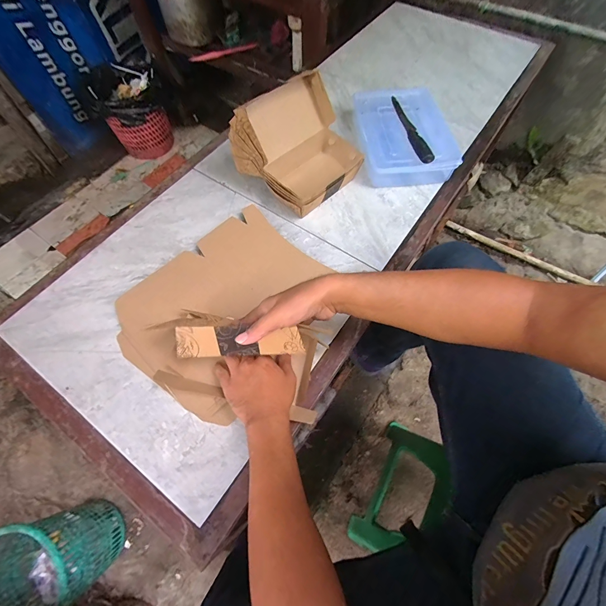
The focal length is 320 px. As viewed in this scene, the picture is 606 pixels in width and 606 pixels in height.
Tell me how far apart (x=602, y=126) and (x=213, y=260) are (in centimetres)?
165.9

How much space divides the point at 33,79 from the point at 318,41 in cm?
124.6

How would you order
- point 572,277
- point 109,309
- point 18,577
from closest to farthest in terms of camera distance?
point 109,309, point 18,577, point 572,277

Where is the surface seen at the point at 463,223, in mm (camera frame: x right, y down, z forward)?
(766, -381, 1517)

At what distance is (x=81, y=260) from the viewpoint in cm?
62.5

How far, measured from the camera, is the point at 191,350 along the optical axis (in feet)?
1.44

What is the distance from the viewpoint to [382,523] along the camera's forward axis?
3.150 feet

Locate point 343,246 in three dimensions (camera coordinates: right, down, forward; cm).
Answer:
(8.1, -11.3, 63.3)

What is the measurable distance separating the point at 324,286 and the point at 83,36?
185.5 cm

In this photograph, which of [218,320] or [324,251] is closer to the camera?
[218,320]

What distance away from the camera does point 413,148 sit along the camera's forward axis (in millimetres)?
678

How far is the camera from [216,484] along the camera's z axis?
45.4 cm

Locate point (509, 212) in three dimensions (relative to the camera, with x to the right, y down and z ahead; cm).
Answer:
(98.0, -43.1, 150.6)

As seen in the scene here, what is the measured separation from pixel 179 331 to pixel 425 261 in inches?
15.67

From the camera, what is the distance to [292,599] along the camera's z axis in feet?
0.92

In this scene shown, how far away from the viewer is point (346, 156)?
0.69m

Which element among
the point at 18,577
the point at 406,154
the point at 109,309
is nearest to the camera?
the point at 109,309

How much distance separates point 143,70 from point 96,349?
1.51 metres

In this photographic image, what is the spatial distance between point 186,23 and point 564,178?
5.792ft

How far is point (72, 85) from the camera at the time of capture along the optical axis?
1465 mm

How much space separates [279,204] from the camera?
0.68 meters

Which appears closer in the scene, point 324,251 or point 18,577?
point 324,251
